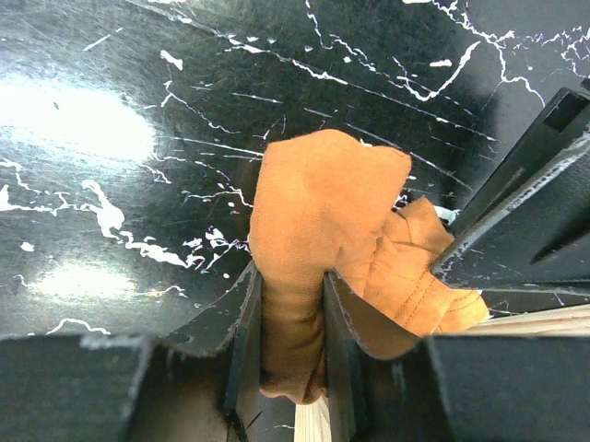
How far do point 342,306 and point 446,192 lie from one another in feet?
0.361

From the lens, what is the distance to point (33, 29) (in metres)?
0.115

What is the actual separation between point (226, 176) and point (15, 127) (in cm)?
7.2

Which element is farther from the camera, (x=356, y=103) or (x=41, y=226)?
(x=356, y=103)

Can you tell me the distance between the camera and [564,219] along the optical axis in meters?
0.112

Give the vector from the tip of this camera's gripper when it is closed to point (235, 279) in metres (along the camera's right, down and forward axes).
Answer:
(-0.026, 0.005, 0.010)

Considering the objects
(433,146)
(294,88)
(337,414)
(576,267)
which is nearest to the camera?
(337,414)

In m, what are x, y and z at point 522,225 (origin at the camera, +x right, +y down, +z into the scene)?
(0.074, 0.000, 0.119)

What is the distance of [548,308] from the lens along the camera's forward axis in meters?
0.228

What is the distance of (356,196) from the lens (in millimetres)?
125

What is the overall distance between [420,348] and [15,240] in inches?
5.81

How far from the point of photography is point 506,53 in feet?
0.554

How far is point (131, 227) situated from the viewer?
14.0cm

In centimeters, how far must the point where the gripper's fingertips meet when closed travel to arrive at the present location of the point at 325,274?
2.4

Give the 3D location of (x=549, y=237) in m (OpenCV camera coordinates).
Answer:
(0.082, 0.004, 0.116)

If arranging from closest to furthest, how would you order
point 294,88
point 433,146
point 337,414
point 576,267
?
point 337,414, point 576,267, point 294,88, point 433,146

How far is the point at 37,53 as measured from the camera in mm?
117

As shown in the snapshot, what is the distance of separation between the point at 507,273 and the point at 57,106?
0.553ft

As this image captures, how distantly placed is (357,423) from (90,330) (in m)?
0.125

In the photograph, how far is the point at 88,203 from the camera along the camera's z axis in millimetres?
133

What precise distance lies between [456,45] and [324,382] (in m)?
0.155

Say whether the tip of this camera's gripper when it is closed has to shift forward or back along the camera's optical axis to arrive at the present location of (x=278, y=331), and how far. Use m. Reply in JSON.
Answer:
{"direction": "back", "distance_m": 0.022}

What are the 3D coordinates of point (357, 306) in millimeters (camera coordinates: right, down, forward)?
(16, 22, 97)

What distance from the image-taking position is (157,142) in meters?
0.135

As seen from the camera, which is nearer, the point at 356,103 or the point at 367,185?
the point at 367,185

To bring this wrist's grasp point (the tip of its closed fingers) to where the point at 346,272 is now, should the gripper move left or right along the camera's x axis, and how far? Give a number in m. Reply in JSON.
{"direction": "right", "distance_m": 0.020}

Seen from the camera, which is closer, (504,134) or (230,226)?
(230,226)
